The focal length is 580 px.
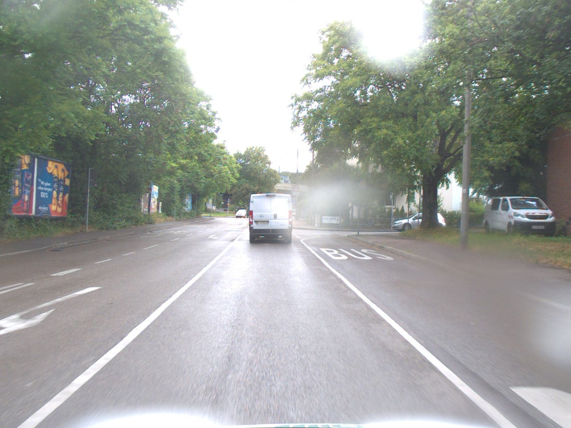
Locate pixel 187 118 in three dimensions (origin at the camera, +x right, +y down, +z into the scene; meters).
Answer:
(-5.90, -5.53, 34.90)

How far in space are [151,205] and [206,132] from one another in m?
10.0

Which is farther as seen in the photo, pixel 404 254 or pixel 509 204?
pixel 509 204

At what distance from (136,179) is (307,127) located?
44.8 feet

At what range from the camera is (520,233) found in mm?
25110

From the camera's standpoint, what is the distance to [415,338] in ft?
23.4

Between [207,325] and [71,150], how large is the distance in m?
28.6

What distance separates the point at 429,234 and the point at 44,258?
20039 millimetres

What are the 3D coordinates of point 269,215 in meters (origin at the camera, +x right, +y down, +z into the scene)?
(-0.70, 0.06, 26.16)

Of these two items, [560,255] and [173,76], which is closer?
[560,255]

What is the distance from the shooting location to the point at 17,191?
24.7m

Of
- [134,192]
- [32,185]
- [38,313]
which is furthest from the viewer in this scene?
[134,192]

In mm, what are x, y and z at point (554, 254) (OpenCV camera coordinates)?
(7795, 1132, 16628)

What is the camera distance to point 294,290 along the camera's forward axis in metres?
11.1

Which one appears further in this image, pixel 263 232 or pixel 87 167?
pixel 87 167

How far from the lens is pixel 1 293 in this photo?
10.4 meters

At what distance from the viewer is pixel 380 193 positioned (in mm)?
34386

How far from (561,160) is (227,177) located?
5239 centimetres

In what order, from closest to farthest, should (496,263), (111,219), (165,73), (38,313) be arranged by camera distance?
(38,313), (496,263), (165,73), (111,219)

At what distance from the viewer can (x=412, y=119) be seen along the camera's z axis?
28.3 meters

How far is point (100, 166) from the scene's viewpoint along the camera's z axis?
110 ft

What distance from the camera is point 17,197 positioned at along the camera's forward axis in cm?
2174

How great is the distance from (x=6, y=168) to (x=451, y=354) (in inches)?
786
